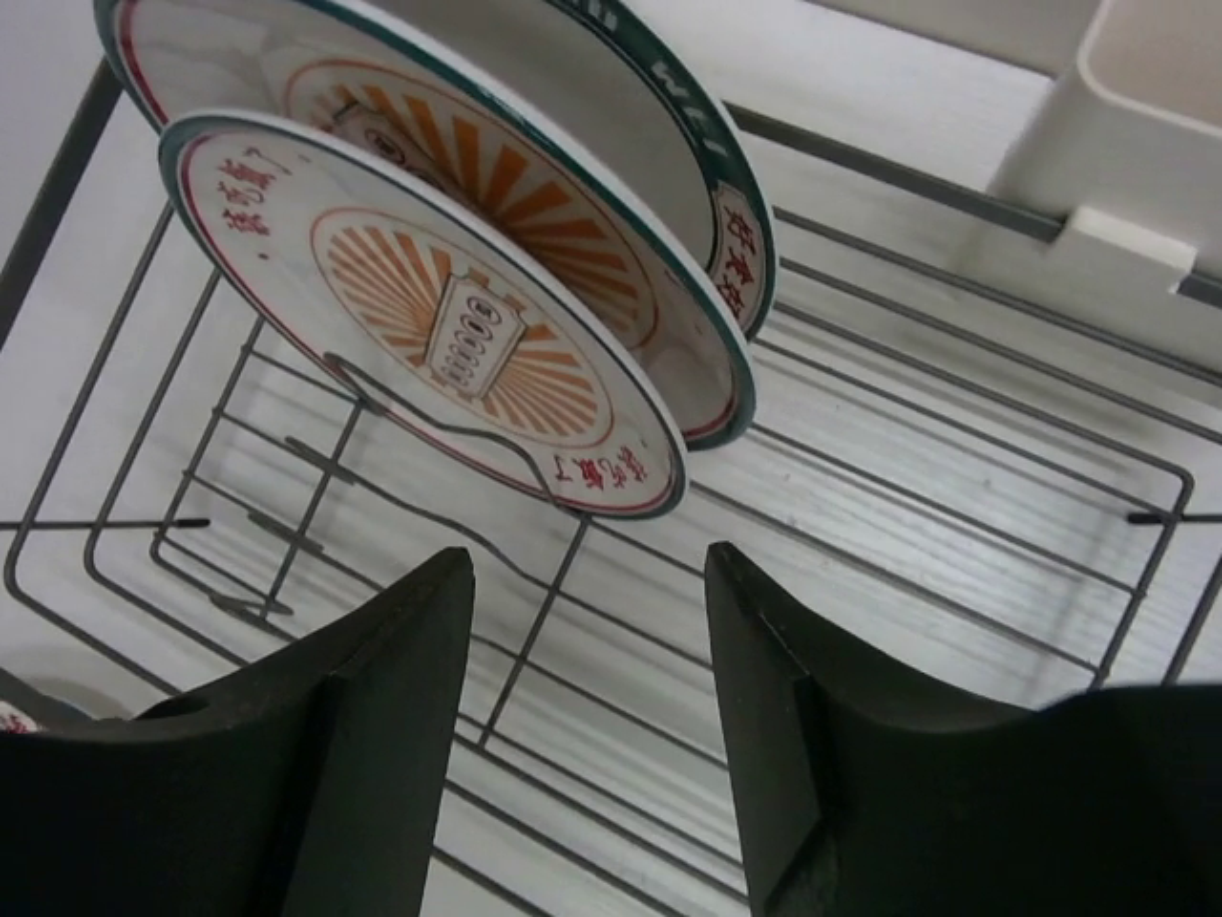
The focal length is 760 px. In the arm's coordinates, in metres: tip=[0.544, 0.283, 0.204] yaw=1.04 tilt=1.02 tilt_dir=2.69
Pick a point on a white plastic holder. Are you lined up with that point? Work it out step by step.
White plastic holder: at (1146, 134)
Spot straight below the gripper: (662, 567)
Error right in the picture ≈ 0.117 m
Error up in the picture ≈ 0.086 m
Picture right, in the arm's axes = (cos(yaw), sin(yaw)) = (cos(1.04), sin(1.04)) = (0.506, 0.862)
Picture up, in the arm's axes = (-sin(yaw), cos(yaw)) = (-0.862, 0.506)
Move = error right × picture right + error up × picture up = 0.117 × (0.506, 0.862) + 0.086 × (-0.862, 0.506) = (-0.015, 0.144) m
Goal = tip + move = (0.544, 0.283) + (-0.015, 0.144) = (0.529, 0.427) m
Distance to move = √((-0.015)² + 0.144²) = 0.145 m
Lined up (within 0.02 m)? 0.145 ≥ 0.02, so no
